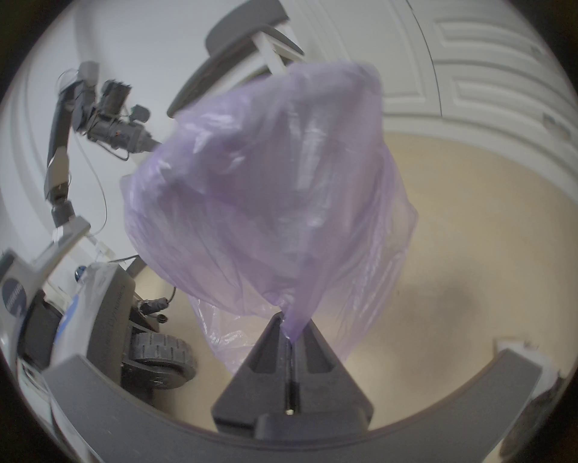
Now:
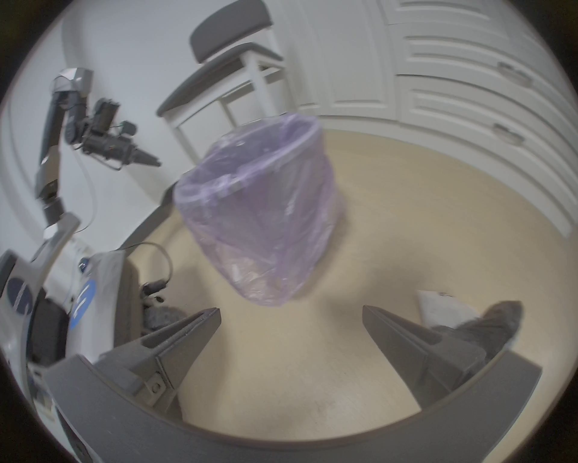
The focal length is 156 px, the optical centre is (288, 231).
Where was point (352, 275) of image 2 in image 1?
[406, 319]
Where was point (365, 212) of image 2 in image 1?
[420, 224]
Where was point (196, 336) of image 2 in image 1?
on the gripper
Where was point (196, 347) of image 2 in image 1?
on the gripper
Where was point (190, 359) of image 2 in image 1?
on the gripper
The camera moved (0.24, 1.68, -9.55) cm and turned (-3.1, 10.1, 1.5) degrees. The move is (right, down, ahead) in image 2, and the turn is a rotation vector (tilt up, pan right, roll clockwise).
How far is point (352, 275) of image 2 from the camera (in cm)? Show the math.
Match in image 1: (406, 319)
Lens distortion: too large to triangulate
Depth by eye ~ 28.0 cm
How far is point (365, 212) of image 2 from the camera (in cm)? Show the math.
Match in image 1: (420, 224)
Lens distortion: too large to triangulate
Depth by eye ~ 36.0 cm
